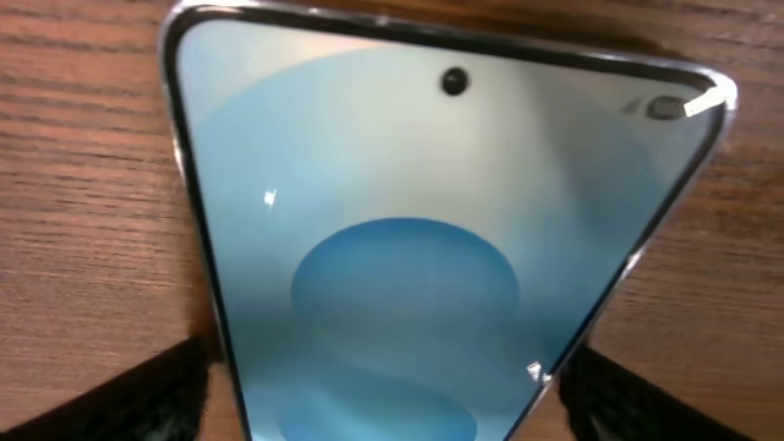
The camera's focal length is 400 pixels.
[INFO] claw tip to the phone at 436,172 distance: 5.5 cm.
